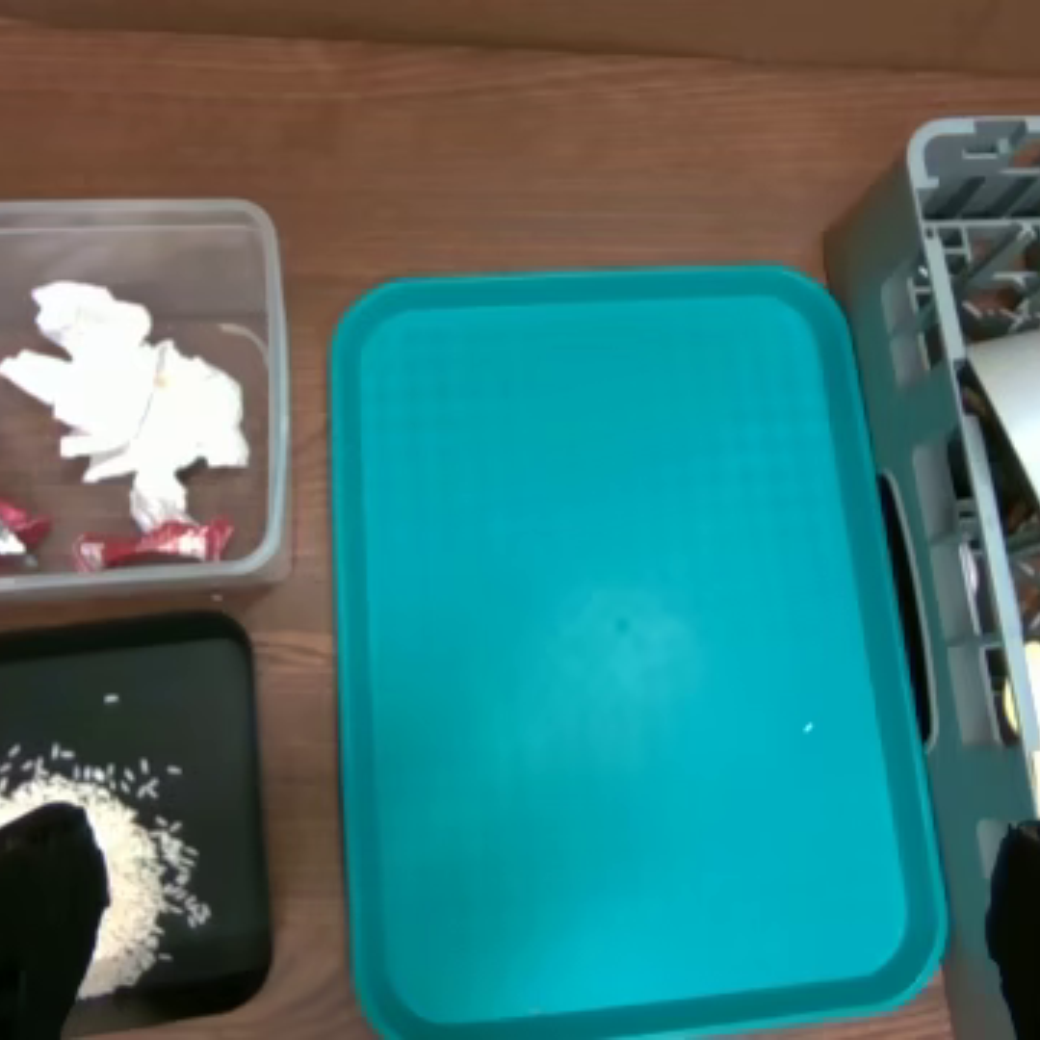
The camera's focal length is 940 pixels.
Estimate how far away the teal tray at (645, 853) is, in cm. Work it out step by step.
True size ~ 30.5 cm
Edges: (338, 665), (900, 642)
Apparent size = sqrt((900 - 338)**2 + (665 - 642)**2) = 562 px
Depth = focal length * true size / apparent size = 940 * 30.5 / 562 = 51.0 cm
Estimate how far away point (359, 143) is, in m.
0.576
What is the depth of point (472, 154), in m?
0.581
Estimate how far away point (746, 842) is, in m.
0.493
